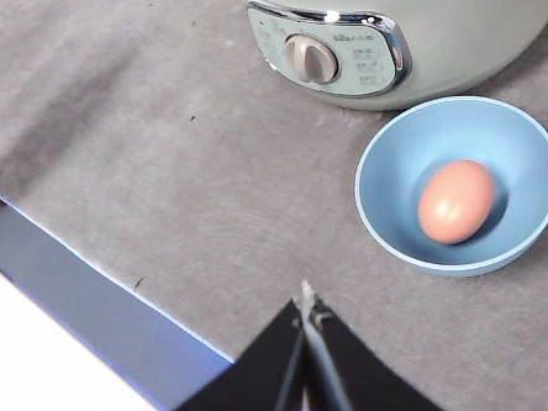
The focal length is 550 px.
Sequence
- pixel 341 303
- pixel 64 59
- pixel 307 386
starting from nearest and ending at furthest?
pixel 307 386
pixel 341 303
pixel 64 59

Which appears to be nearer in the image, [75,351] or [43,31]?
[75,351]

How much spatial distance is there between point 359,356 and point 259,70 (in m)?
0.435

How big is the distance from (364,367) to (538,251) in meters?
0.293

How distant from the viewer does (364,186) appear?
0.356m

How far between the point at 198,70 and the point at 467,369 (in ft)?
1.179

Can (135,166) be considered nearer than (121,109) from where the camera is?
Yes

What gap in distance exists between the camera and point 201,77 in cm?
53.0

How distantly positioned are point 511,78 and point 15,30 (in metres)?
0.560

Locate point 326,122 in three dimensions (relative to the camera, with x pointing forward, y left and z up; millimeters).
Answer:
(453, -43, 68)

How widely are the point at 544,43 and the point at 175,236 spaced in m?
0.323

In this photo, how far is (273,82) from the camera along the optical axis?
1.624ft

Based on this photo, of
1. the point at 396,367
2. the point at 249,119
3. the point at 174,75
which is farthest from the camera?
the point at 174,75

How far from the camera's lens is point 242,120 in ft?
1.597

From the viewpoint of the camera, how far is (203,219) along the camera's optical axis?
0.451 metres

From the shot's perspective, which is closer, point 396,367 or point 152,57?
point 396,367

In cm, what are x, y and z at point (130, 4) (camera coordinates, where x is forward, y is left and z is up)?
(62.2, 15.7, 22.1)

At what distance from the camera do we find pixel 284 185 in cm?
43.8

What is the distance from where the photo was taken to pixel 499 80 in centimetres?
41.3

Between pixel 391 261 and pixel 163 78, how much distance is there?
30.0cm

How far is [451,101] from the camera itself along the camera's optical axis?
355 millimetres

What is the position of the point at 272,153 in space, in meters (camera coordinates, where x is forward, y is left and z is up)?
(0.458, 0.001, 0.043)

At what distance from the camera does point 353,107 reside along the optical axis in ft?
1.386
